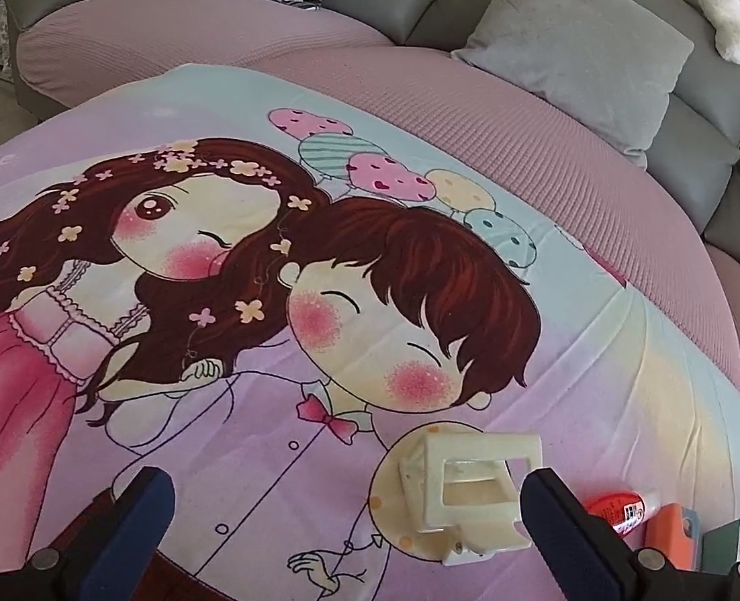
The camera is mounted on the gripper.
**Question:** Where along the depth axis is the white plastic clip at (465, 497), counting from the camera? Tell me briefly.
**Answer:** About 14.2 cm from the camera.

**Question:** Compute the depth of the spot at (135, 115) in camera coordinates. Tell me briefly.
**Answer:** Depth: 25.4 cm.

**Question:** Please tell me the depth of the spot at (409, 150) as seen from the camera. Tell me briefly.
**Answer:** Somewhere near 32.1 cm.

